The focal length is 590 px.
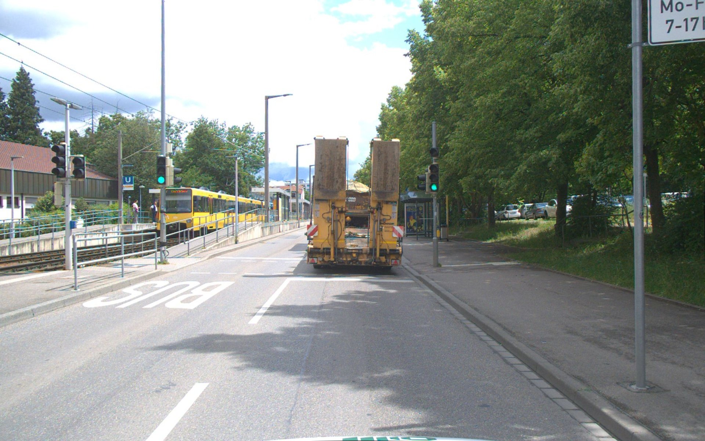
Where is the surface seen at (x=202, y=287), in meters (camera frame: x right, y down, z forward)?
(-3.28, 1.41, 12.48)

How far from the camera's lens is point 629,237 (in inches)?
785

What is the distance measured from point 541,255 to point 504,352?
1289 centimetres

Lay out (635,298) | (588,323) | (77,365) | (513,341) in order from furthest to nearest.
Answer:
(635,298) > (588,323) > (513,341) > (77,365)

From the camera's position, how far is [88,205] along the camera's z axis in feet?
146

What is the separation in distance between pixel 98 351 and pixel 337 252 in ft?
29.4

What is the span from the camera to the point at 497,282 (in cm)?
1287

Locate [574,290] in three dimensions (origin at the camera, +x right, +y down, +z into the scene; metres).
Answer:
(4.15, 1.33, 11.36)

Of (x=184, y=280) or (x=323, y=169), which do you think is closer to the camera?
(x=184, y=280)

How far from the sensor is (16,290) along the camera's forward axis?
10.9 meters

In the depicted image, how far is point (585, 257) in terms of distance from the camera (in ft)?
57.0

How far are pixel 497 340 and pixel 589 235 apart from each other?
1734 cm

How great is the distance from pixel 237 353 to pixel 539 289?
6.96 meters

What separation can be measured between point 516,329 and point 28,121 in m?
70.1

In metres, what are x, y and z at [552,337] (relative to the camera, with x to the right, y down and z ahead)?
(2.31, 1.37, 7.07)

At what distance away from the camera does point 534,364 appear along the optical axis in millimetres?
6306

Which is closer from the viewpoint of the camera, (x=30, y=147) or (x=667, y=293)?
(x=667, y=293)

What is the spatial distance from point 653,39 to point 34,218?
39.6 meters

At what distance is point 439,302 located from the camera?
10.9 m

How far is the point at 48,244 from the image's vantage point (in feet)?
93.4

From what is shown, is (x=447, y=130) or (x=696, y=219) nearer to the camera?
(x=696, y=219)

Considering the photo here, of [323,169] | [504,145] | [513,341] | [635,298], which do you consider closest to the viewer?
[513,341]

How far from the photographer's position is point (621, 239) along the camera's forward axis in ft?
64.5
